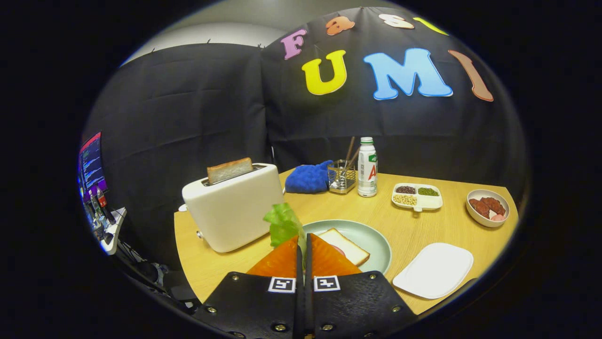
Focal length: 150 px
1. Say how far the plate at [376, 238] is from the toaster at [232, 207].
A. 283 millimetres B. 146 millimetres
A. 283 millimetres
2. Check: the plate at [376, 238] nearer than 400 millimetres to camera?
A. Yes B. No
A. Yes
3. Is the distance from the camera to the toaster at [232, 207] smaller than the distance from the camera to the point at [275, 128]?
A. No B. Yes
B. Yes
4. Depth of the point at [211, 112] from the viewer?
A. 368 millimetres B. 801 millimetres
B. 801 millimetres
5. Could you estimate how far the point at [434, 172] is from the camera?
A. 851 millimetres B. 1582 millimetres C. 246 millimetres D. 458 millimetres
D. 458 millimetres
